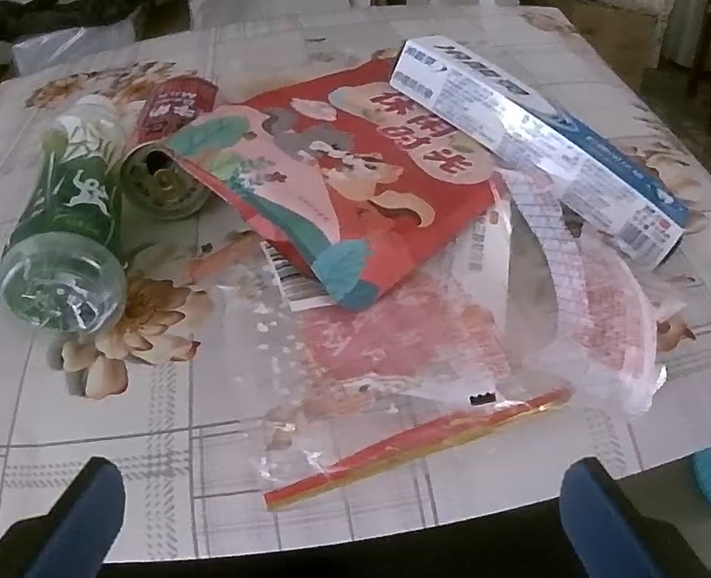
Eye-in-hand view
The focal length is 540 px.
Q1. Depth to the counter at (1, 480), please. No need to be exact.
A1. Its depth is about 21 cm.

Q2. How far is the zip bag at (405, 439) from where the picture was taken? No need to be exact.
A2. That's 17 cm.

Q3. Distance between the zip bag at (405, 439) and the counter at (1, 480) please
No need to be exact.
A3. Best guess: 20 cm.

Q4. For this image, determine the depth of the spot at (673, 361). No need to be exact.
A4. The camera is 25 cm from the spot at (673, 361).

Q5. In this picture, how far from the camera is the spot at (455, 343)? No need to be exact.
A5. Maybe 21 cm.

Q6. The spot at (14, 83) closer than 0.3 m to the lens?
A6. No.

